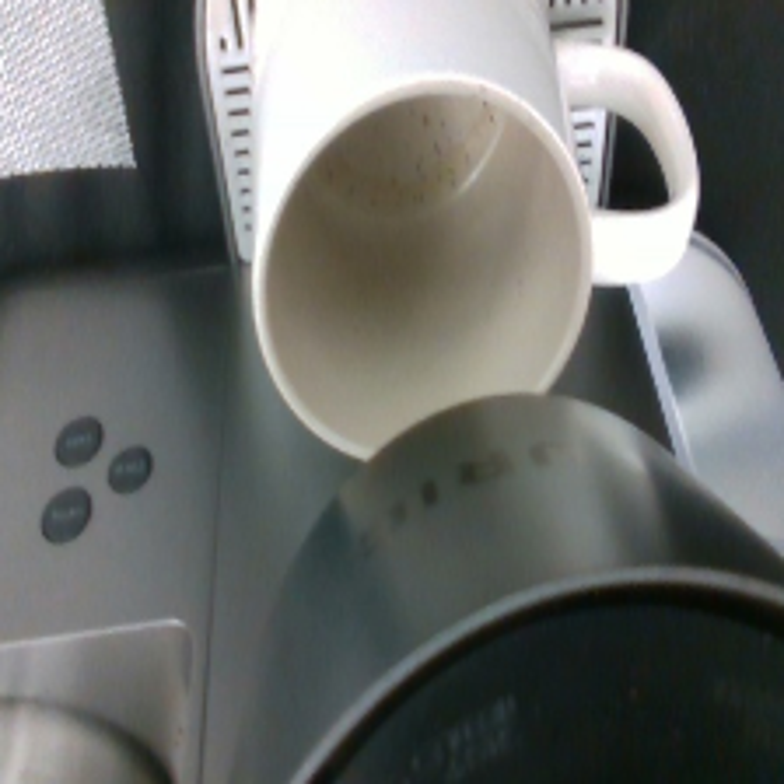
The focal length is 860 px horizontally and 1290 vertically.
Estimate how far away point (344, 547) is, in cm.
12.5
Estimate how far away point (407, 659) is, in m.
0.089
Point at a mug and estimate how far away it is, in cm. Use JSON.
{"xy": [428, 236], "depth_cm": 31.5}
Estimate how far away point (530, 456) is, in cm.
11.9
